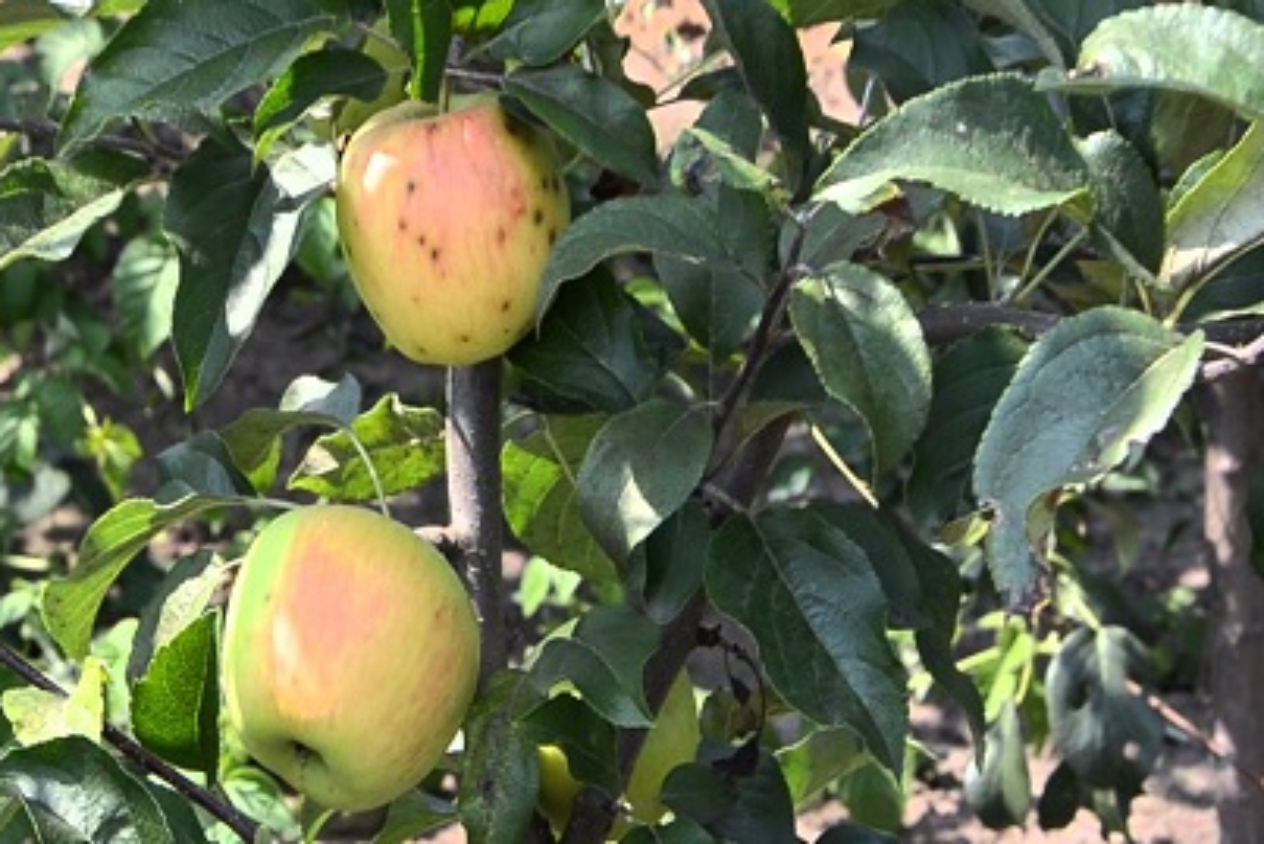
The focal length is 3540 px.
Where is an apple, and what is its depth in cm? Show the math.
Pixel: (346, 654)
Edges: (330, 506), (365, 807)
Apparent span = √((365 − 330)² + (807 − 506)²) = 303 px
Physical span ≈ 8.2 cm
Depth = focal length × physical span / apparent span = 3540 × 8.2 / 303 = 95.8 cm
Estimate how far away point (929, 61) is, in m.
0.996
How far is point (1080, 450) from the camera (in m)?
0.815
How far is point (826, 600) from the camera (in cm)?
95.3
